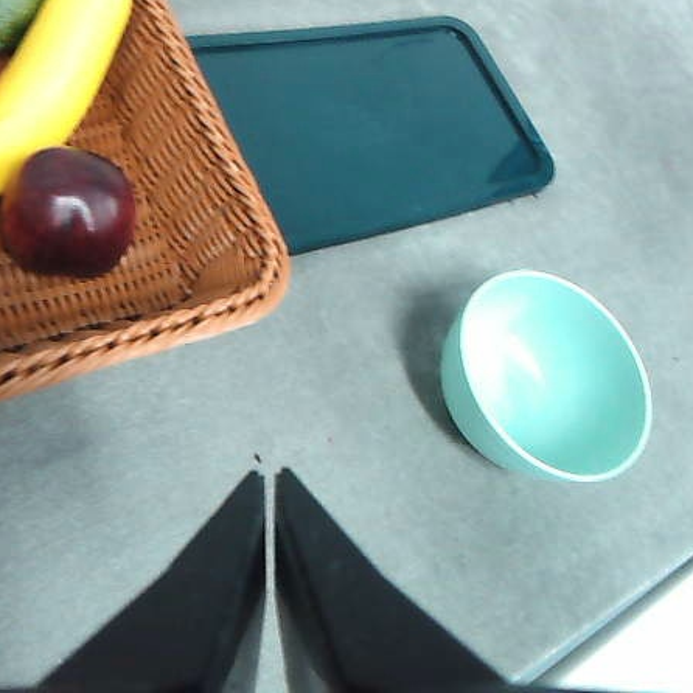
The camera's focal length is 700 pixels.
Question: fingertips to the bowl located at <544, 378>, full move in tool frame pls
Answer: Move 17.4cm right, 12.2cm down and 30.6cm forward.

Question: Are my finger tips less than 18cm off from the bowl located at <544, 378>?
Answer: no

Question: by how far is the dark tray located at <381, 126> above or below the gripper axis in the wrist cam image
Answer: Jog 2.6cm up.

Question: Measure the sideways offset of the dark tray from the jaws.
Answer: From here, 7.5cm right.

